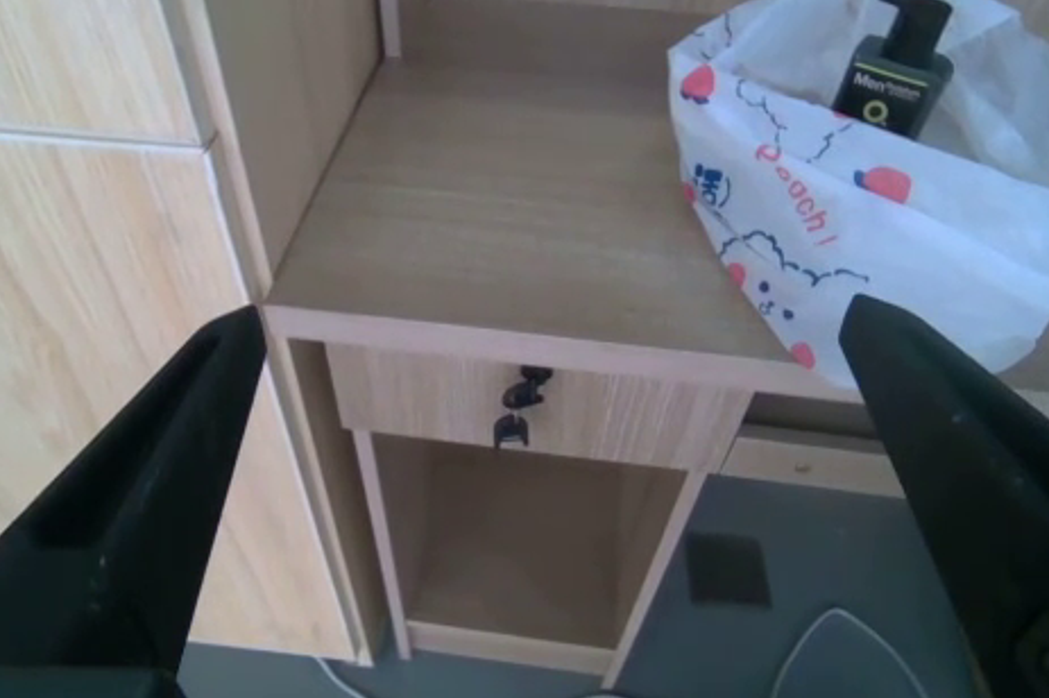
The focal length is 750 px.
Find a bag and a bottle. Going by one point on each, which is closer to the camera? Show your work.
Bag: pixel (961, 223), depth: about 37.6 cm
Bottle: pixel (900, 73), depth: about 47.3 cm
Comparison: 37.6 < 47.3
Closer to the camera: bag
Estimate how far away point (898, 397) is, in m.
0.115
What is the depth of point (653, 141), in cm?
56.9
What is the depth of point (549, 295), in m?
0.463
